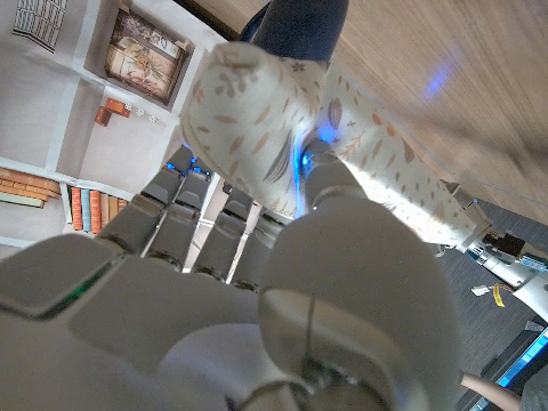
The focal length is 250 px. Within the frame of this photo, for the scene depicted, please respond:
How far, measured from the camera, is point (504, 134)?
38.5cm

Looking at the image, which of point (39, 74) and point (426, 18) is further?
point (39, 74)

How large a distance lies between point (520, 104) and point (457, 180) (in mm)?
536

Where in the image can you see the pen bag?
(266, 126)

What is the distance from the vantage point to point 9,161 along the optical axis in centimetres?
43.6

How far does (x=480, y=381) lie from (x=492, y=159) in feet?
4.547

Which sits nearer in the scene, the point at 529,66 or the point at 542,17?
the point at 542,17

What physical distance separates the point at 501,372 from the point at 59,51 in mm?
2278

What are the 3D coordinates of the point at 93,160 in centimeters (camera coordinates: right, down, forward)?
(-39.2, -9.0, 51.1)

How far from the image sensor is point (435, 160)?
69.7cm

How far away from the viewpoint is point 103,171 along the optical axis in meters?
0.531

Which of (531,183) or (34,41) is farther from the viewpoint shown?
(531,183)

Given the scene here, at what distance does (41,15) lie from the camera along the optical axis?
1.335ft

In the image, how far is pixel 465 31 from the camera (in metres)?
0.244

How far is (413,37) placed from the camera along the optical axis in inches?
11.16

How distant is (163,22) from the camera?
1.566 ft

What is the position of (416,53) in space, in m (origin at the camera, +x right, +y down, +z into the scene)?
(0.158, -0.159, 0.308)

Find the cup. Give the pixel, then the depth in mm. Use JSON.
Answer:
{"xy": [297, 26], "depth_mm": 244}

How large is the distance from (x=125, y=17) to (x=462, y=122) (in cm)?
59.2
